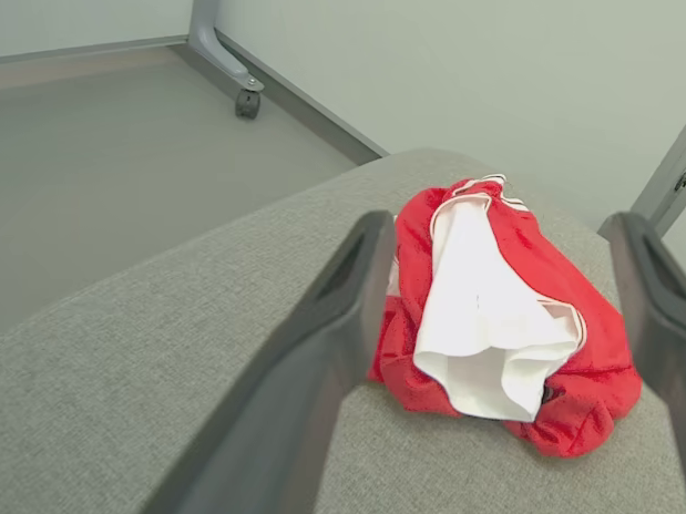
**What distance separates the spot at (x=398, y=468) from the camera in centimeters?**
27.7

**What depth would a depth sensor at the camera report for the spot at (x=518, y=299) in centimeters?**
29.4

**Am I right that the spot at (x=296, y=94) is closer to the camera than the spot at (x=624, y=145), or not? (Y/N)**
N

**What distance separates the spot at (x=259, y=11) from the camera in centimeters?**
102.9

